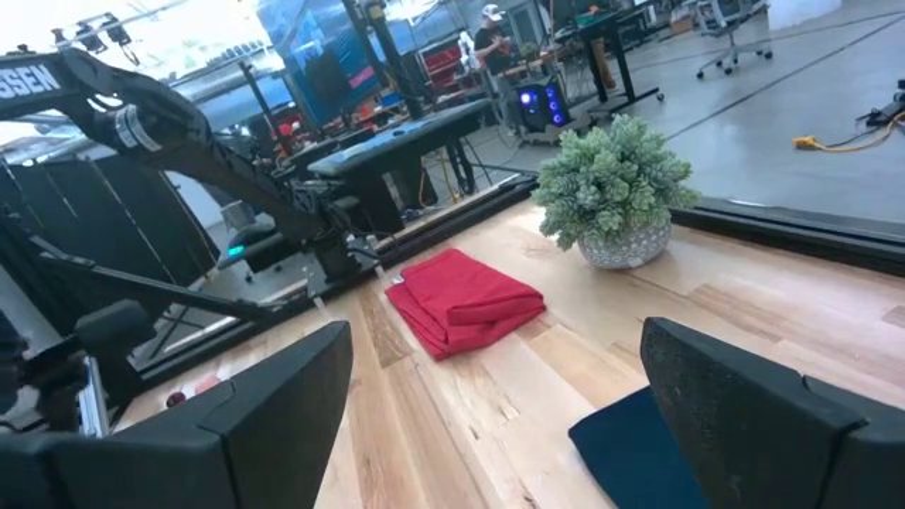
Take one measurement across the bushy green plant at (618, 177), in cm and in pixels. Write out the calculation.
Real span ≈ 13.1 cm
Edges: (537, 202), (678, 159)
Apparent span = sqrt((678 - 537)^2 + (202 - 159)^2) = 147 px
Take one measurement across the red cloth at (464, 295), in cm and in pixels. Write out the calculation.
Real span ≈ 12.3 cm
Edges: (411, 329), (500, 273)
Apparent span = sqrt((500 - 411)^2 + (329 - 273)^2) = 105 px
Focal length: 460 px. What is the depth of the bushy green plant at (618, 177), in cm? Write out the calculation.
Depth = focal length * real span / apparent span = 460 * 13.1 / 147 = 41.0 cm
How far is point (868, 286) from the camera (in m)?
0.324
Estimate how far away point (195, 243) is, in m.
4.374
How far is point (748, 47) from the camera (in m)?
4.430
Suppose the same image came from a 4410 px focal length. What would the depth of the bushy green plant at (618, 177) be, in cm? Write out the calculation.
Depth = focal length * real span / apparent span = 4410 * 13.1 / 147 = 393.0 cm
